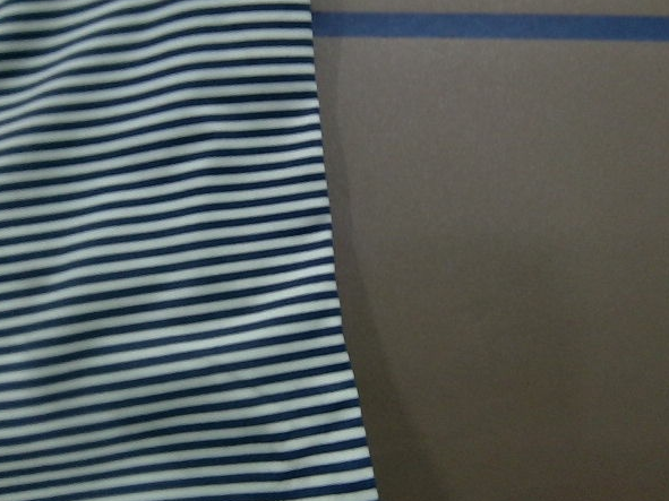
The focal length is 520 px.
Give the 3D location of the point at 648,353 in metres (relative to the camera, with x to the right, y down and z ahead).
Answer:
(0.115, 0.038, 0.193)

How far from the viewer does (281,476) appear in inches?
7.03

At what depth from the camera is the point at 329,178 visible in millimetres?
195

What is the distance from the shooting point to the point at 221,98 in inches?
7.32

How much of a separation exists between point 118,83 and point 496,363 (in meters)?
0.172

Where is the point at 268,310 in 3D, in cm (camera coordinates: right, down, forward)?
(-2.3, 2.1, 18.1)

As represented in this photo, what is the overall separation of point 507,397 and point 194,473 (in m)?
0.115

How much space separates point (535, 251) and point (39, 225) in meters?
0.182

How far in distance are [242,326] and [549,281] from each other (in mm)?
113

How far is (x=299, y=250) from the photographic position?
18.2cm

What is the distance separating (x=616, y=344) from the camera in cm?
19.3

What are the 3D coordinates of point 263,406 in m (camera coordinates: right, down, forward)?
(-0.025, 0.054, 0.181)

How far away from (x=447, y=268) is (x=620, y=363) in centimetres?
7.2

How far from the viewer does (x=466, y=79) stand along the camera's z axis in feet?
0.644

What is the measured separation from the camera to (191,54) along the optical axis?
0.617 ft

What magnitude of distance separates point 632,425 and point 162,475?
0.556ft

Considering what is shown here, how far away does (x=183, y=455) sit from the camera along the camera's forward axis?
18.4 cm

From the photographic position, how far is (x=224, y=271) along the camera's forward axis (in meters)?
0.184
